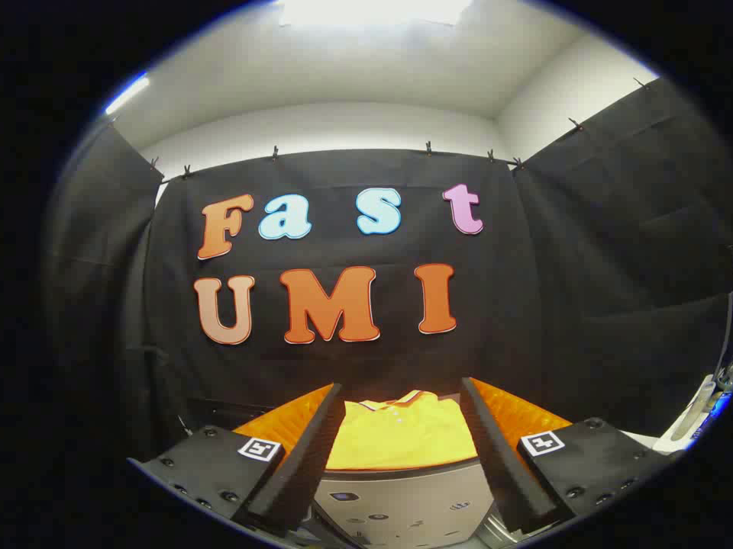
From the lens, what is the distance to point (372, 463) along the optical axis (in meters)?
0.309

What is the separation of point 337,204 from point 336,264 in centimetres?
32.3

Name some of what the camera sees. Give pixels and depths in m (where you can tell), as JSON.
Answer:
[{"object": "washing machine", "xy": [395, 506]}, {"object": "clothes", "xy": [402, 433], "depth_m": 0.394}, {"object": "pale ledge", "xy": [666, 441]}]

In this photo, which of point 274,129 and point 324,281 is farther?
point 274,129

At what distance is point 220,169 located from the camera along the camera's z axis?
1128 mm

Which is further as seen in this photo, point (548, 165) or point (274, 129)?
point (274, 129)

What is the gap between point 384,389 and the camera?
2.936ft

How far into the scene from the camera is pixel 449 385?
2.961 feet

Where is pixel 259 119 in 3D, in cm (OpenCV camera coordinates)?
(-87.4, -135.2, 142.2)

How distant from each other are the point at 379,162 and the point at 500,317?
1.060 m

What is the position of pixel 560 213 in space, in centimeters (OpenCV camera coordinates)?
(92.6, -35.9, 91.7)

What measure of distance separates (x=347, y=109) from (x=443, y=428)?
215.3cm

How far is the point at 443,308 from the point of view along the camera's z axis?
982mm

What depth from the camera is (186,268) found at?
974 mm

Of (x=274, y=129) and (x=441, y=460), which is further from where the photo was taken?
(x=274, y=129)

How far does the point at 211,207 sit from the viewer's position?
3.474 feet

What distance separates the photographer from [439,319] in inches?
38.19

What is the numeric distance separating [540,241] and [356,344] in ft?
3.485
